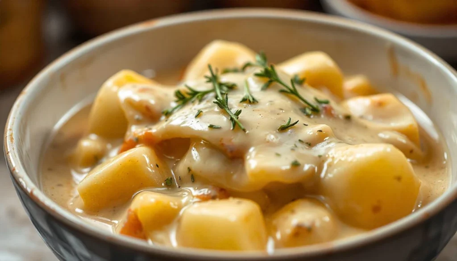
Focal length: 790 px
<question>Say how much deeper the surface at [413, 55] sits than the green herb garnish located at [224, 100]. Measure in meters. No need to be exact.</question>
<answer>0.04m</answer>
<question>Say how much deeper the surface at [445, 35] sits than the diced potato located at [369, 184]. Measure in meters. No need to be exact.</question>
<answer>0.12m</answer>
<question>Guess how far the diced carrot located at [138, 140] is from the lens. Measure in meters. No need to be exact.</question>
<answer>0.25m</answer>
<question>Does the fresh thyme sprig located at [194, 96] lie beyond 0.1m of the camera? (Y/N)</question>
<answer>Y</answer>
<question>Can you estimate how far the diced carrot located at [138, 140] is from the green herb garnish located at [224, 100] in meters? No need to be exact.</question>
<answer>0.03m</answer>
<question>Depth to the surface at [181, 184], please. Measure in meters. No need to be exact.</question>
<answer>0.23m</answer>
